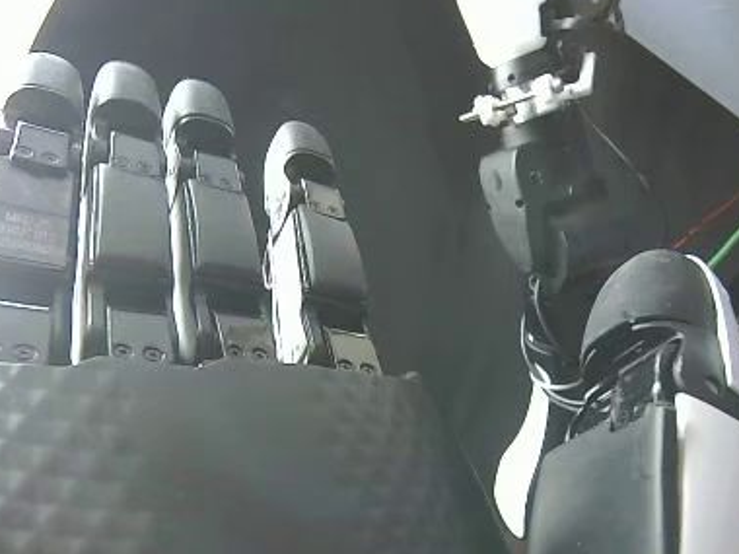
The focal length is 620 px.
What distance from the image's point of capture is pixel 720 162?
743mm

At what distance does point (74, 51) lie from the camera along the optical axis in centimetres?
50.6

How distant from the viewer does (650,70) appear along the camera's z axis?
727mm

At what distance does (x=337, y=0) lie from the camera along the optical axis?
2.108 ft

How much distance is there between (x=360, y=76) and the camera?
2.147 feet

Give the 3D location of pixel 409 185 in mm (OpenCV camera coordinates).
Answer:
(42, -97, 677)

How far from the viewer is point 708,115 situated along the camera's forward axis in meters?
0.740

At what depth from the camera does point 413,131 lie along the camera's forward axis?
678 millimetres

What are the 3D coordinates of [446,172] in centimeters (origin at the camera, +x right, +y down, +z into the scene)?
(8.3, -11.3, 69.3)

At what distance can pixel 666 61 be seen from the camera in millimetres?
714

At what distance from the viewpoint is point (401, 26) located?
0.670 meters
